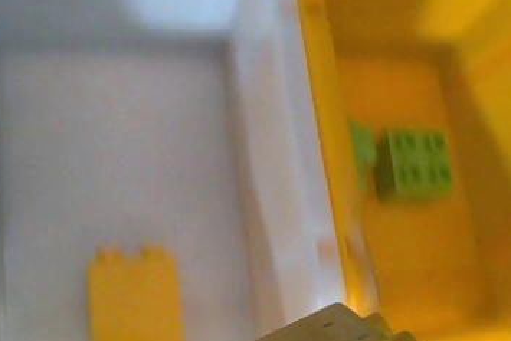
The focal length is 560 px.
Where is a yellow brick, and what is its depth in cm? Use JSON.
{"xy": [136, 307], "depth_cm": 20.0}
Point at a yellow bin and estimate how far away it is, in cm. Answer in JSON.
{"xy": [431, 39], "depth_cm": 28.8}
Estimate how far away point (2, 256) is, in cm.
21.6
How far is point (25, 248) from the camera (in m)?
0.223
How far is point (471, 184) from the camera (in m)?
0.291
